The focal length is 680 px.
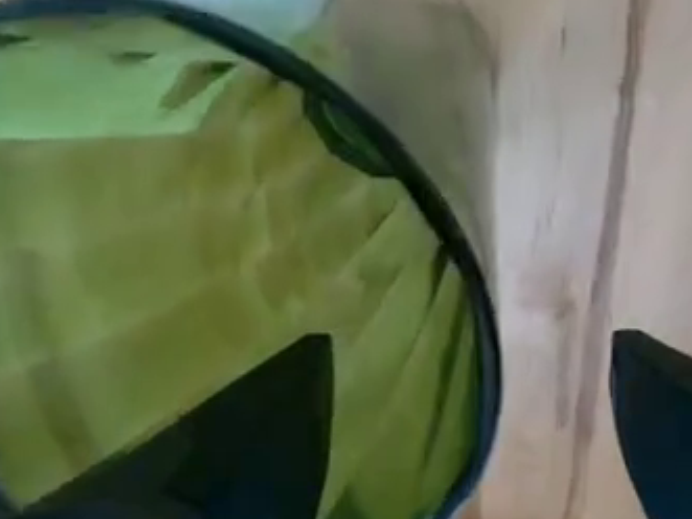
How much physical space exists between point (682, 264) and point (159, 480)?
0.684 ft

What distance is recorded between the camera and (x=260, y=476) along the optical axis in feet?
0.25

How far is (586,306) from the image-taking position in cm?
24.0

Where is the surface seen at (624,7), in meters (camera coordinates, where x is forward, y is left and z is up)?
(0.194, -0.082, 0.075)

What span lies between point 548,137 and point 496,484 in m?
0.15

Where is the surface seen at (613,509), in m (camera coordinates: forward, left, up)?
(0.277, -0.113, -0.106)

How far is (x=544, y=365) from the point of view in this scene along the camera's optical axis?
0.840ft

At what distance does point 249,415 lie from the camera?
7.6 cm

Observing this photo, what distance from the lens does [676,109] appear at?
0.664ft

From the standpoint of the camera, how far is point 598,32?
0.20 metres

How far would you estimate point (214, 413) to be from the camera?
0.253 ft

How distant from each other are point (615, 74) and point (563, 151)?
2.9cm

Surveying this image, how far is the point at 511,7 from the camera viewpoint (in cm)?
20.3

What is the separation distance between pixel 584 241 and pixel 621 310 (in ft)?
0.10

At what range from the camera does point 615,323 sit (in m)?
0.24

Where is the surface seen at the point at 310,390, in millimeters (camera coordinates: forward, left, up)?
(95, 5, -18)
